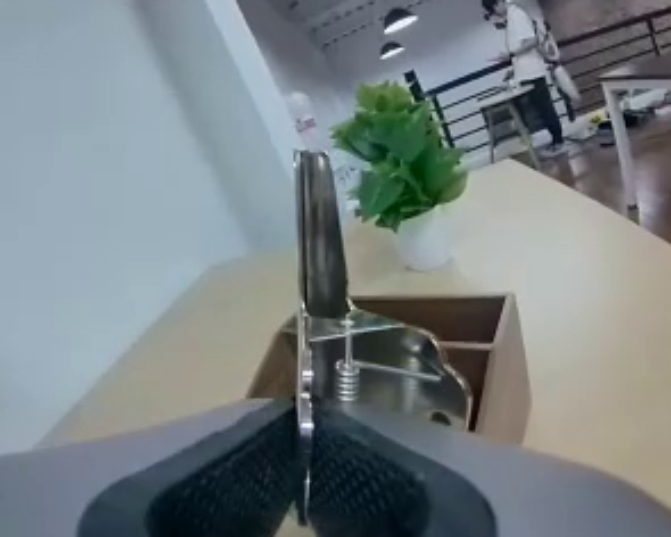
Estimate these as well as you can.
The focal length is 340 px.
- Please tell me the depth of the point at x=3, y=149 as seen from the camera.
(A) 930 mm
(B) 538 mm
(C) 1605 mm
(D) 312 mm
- B
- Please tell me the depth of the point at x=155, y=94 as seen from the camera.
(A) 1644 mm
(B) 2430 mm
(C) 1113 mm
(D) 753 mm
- C
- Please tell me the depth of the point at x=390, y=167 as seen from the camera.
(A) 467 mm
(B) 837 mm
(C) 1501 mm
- A
